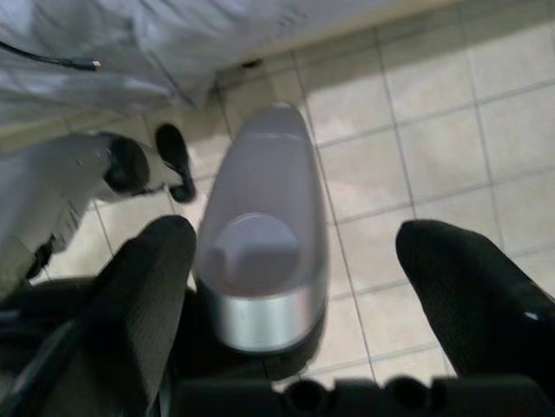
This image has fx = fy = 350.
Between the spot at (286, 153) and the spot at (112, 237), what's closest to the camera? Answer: The spot at (286, 153)
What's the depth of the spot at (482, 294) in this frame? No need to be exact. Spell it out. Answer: Sixty-nine millimetres
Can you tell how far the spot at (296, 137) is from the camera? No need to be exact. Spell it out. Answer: Two hundred seventy-two millimetres
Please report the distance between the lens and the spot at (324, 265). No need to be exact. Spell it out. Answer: One hundred ninety-six millimetres
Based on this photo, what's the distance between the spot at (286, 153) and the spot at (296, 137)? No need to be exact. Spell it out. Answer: Thirty-two millimetres
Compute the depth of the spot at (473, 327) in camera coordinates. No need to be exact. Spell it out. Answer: Seventy-two millimetres
